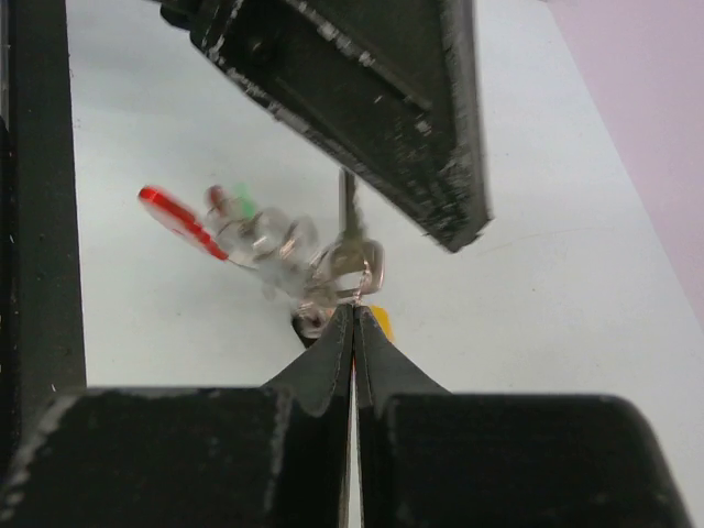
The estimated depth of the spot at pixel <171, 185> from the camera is 33.3 centimetres.
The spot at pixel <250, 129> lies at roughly 38.3 centimetres from the camera.
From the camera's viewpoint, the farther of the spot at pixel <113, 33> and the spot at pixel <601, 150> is the spot at pixel <601, 150>.
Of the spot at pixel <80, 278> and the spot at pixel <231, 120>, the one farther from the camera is the spot at pixel <231, 120>.
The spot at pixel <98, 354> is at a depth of 27.0 centimetres.
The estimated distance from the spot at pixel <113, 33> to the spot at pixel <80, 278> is 22.3 centimetres.
